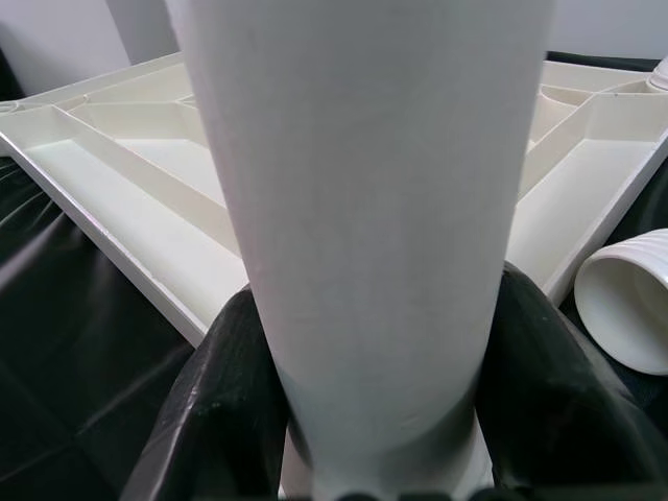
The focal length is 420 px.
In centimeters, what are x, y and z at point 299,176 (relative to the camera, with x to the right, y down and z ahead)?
(-0.4, -0.8, 4.9)

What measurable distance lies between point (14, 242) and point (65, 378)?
137 mm

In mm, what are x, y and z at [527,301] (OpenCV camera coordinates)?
(30, 9, 65)

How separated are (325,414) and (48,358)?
0.661ft

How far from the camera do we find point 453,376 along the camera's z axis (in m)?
0.060

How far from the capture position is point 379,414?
0.200 ft

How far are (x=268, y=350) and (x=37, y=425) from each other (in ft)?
0.579

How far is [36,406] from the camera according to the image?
18.6 centimetres

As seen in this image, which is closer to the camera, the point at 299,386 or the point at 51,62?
the point at 299,386

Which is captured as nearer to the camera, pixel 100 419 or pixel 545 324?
pixel 545 324

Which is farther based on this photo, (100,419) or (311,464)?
(100,419)

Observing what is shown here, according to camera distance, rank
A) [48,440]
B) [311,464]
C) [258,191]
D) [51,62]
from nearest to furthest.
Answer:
[258,191] < [311,464] < [48,440] < [51,62]

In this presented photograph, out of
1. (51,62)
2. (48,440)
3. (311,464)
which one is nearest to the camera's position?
(311,464)

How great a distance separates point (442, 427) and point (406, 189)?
39mm

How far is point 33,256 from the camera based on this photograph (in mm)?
267

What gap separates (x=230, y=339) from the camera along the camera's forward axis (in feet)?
0.208

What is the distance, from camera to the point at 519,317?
0.205 feet

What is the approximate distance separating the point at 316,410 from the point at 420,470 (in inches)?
0.84

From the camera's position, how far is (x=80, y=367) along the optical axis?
0.657 ft

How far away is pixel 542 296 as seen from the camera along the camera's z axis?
0.067 metres

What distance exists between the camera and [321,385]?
0.060 m

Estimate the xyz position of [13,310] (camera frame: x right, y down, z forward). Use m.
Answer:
(-0.179, 0.037, 0.233)
